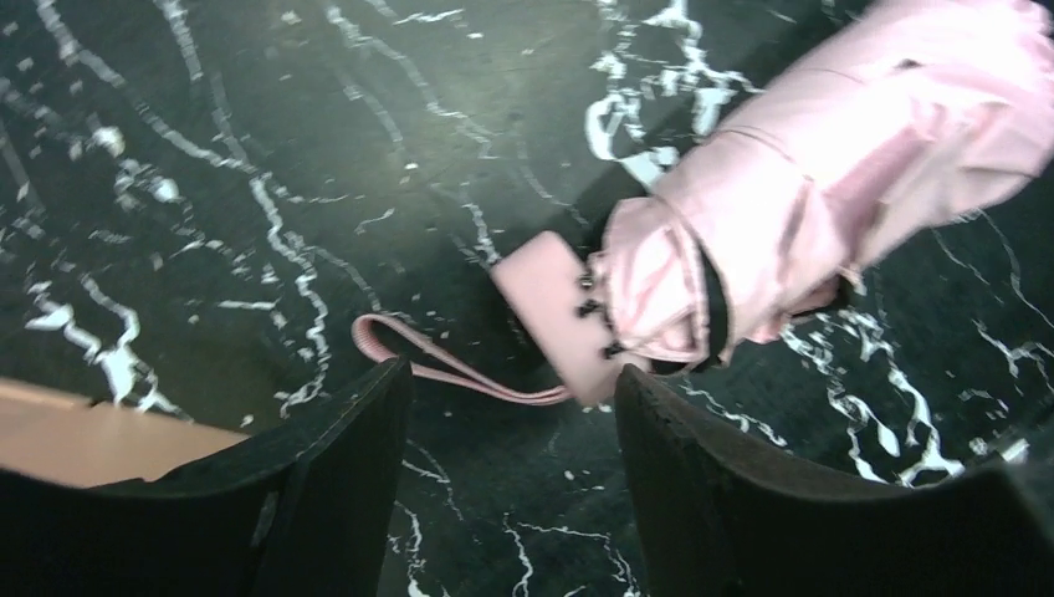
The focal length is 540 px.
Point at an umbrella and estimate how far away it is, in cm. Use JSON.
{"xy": [890, 137], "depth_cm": 13.7}
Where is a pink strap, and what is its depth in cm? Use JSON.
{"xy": [477, 382], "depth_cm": 19.6}
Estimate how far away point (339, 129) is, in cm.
17.7
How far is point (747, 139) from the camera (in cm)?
14.3
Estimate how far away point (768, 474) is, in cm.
7.0
